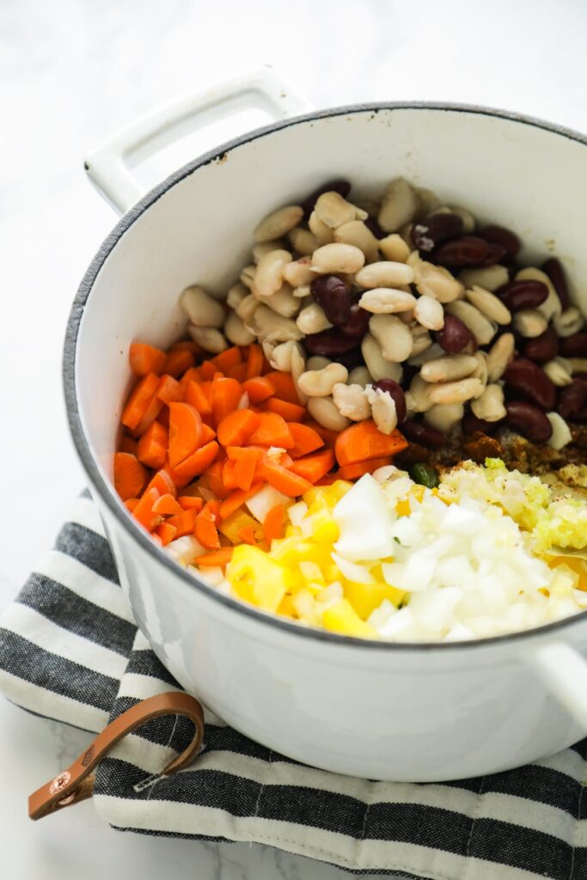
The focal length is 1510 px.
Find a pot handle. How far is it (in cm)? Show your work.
Location: (183, 124)
Endpoints: (89, 175), (284, 80)
Size in the image = √((284 − 89)² + (175 − 80)²) = 217 px
Physical size ≈ 7.6 cm
Distance from the camera = focal length × physical size ÷ size in the image = 1510 × 7.6 ÷ 217 = 52.9 cm
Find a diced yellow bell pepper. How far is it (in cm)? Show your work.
Location: (345, 620)
Endpoints: (324, 611), (376, 635)
Size in the image = √((376 − 324)² + (635 − 611)²) = 57 px
Physical size ≈ 1.8 cm
Distance from the camera = focal length × physical size ÷ size in the image = 1510 × 1.8 ÷ 57 = 47.7 cm
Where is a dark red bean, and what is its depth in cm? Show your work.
Location: (461, 252)
Endpoints: (432, 257), (488, 247)
Size in the image = √((488 − 432)² + (257 − 247)²) = 57 px
Physical size ≈ 2.1 cm
Distance from the camera = focal length × physical size ÷ size in the image = 1510 × 2.1 ÷ 57 = 55.6 cm
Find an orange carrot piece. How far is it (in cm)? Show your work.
Location: (366, 443)
Endpoints: (334, 447), (405, 439)
Size in the image = √((405 − 334)² + (447 − 439)²) = 71 px
Physical size ≈ 2.5 cm
Distance from the camera = focal length × physical size ÷ size in the image = 1510 × 2.5 ÷ 71 = 53.2 cm
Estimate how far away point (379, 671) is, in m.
0.417
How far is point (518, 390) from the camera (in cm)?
56.2
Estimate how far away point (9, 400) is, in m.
0.614
